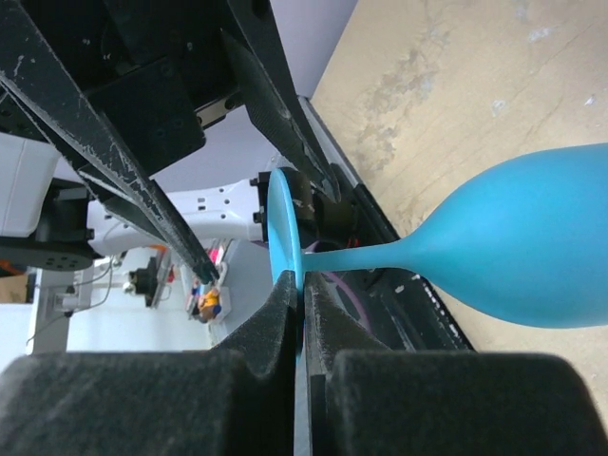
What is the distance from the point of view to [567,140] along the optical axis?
1.132 feet

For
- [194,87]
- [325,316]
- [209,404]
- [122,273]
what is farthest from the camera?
[122,273]

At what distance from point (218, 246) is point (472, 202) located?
867 mm

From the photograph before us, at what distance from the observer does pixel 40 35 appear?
0.14 meters

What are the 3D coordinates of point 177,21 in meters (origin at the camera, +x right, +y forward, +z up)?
(-0.052, 0.171, 0.085)

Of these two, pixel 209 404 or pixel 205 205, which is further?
pixel 205 205

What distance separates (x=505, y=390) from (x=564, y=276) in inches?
5.02

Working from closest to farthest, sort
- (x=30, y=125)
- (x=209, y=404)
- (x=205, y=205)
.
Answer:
(x=209, y=404) < (x=30, y=125) < (x=205, y=205)

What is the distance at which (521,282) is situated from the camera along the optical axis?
142mm

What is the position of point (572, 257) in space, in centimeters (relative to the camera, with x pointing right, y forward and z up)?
(8.9, 13.5, -1.0)

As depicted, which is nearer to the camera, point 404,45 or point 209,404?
point 209,404

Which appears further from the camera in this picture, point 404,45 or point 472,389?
point 404,45

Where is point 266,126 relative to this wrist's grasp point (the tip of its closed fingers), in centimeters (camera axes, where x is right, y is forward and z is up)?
(-1.7, 4.9, 6.6)

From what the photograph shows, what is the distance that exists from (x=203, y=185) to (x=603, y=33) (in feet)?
2.17

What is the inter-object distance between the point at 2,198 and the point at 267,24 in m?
0.32

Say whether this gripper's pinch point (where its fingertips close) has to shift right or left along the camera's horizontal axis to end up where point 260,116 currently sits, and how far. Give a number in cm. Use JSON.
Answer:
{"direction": "left", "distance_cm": 2.0}

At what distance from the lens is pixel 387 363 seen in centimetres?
3.4

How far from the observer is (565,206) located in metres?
0.14

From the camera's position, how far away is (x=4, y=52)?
13.2 cm

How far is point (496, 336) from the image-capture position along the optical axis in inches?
15.01

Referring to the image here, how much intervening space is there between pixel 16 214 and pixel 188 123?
279 mm

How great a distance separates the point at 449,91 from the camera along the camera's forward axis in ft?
1.51

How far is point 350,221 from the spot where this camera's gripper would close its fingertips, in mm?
413

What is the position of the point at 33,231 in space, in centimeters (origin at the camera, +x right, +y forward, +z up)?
(-27.9, 42.3, -0.4)

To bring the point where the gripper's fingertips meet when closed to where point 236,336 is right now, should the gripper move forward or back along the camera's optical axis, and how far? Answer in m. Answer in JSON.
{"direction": "back", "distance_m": 0.063}

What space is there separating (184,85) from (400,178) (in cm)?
36.7

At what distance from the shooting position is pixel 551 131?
0.36 metres
